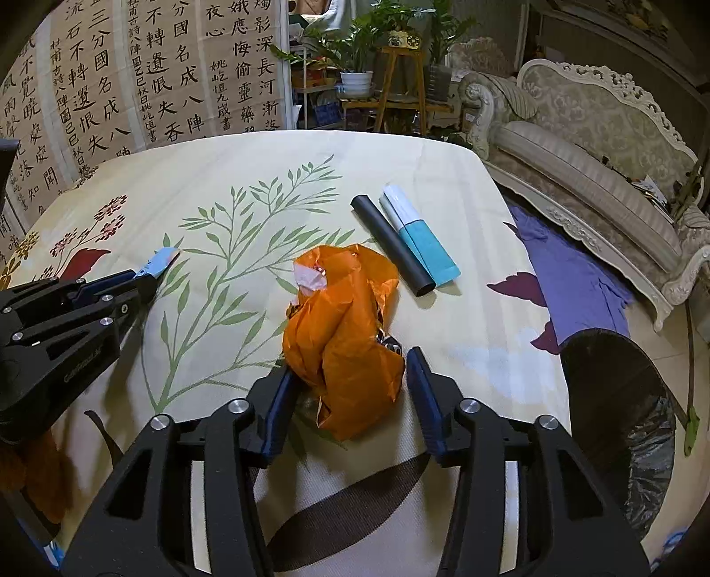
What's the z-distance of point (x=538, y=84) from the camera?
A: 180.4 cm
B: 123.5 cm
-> B: 123.5 cm
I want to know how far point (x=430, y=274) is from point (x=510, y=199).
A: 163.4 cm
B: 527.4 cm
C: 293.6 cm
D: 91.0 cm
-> A: 163.4 cm
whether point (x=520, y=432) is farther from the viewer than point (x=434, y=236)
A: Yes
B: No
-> B: No
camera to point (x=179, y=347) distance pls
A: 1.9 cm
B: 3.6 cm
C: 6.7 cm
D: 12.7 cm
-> D: 12.7 cm
